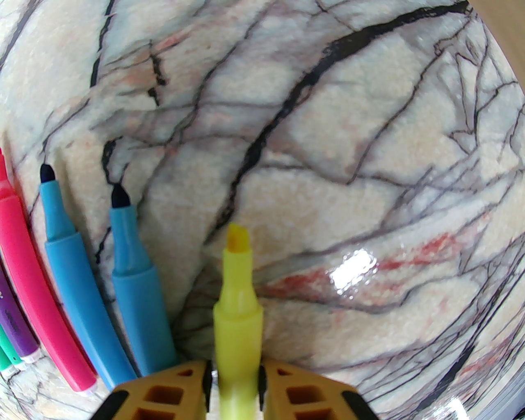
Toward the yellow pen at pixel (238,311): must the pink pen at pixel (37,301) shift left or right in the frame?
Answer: right
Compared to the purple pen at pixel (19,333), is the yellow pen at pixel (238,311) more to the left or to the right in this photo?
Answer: right
